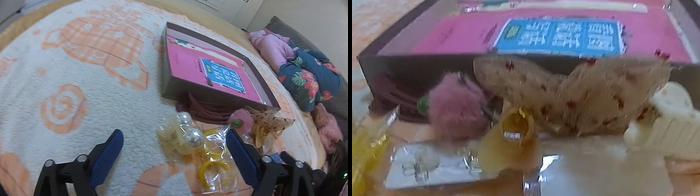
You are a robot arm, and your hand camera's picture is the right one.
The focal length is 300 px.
> Do you know how wide the pink pompom near [456, 103] is?
Options: 77 mm | 16 mm | 35 mm
35 mm
